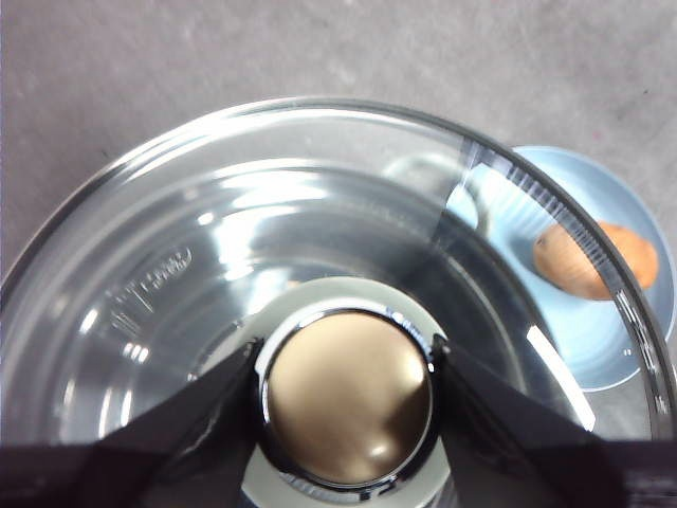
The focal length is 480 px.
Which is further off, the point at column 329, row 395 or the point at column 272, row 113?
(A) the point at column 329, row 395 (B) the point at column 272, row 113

B

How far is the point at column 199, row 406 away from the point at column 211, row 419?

4 millimeters

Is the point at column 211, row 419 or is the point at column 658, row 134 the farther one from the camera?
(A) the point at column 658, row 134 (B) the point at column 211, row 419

A

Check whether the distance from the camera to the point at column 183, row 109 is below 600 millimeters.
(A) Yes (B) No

A

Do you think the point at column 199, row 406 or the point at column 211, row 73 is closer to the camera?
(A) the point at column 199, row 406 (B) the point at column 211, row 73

A

